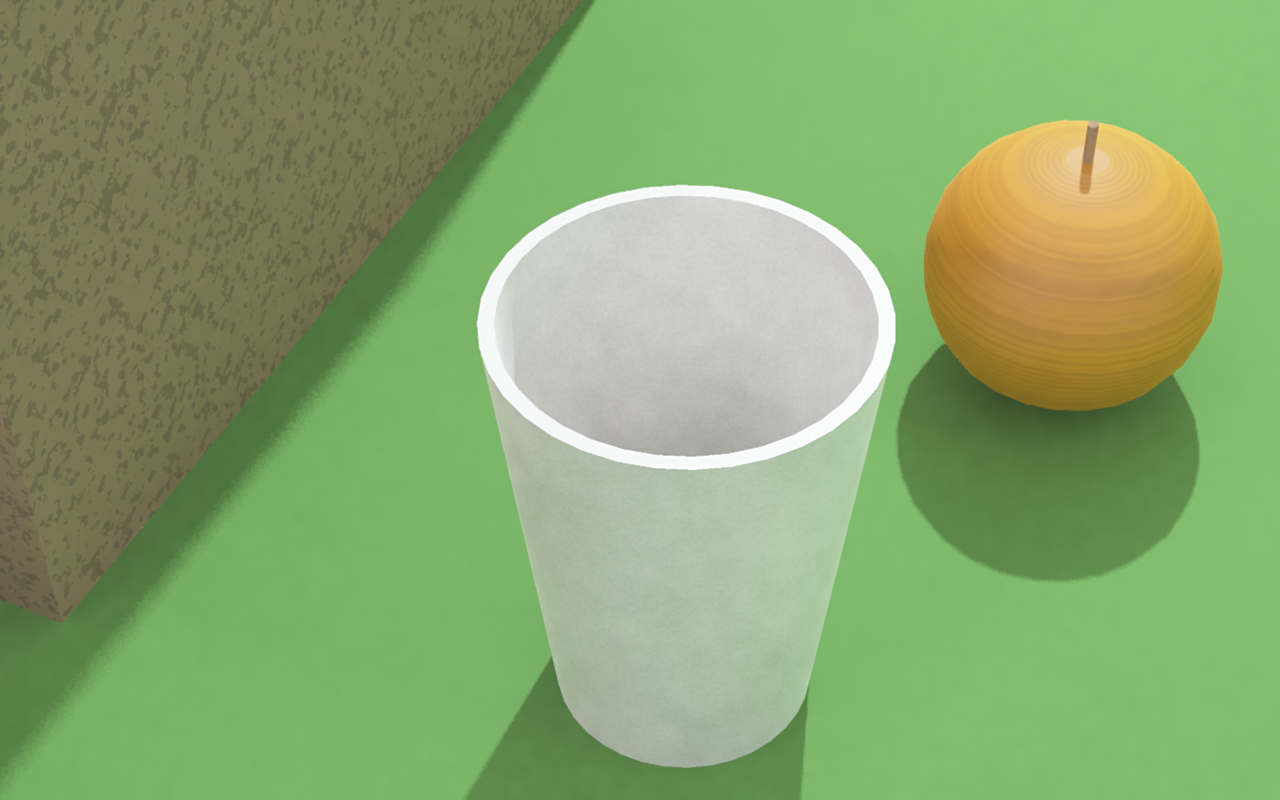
<question>What is the depth value of the cup at (685, 369)? [mm] Answer in a sentence.</question>
<answer>In this image, the depth of the cup at (685, 369) is roughly 500 millimeters.</answer>
<question>Of the two, the spot at (1005, 394) and the spot at (792, 618), which one is farther back? Answer in a sentence.</question>
<answer>Comparing the spot at (1005, 394) with the spot at (792, 618), the object at greater depth is the spot at (1005, 394).</answer>
<question>What's the camera depth reading for the spot at (1139, 285)? [mm] Answer in a sentence.</question>
<answer>In this image, the depth of the spot at (1139, 285) is roughly 531 millimeters.</answer>
<question>Pick the farther one: the spot at (511, 205) or the spot at (68, 370). Answer in a sentence.</question>
<answer>Between the spot at (511, 205) and the spot at (68, 370), the more distant from the lens is the spot at (511, 205).</answer>
